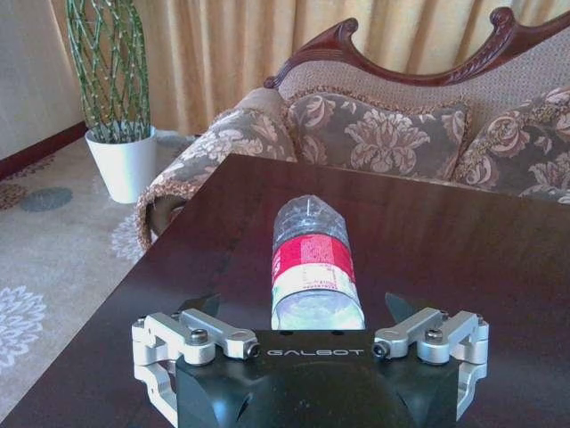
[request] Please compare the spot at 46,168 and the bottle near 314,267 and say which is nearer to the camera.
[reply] I'd say the bottle near 314,267.
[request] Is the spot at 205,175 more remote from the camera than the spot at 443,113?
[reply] no
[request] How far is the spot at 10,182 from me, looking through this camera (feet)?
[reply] About 6.3 feet from the camera.
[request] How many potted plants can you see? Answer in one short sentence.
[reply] I can see one potted plant.
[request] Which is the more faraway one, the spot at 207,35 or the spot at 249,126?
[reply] The spot at 207,35, by depth.
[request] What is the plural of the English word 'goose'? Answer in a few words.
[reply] The plural is 'geese'
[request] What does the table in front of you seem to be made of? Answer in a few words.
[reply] Dark polished wood
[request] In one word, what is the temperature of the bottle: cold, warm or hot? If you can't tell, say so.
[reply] Unknown
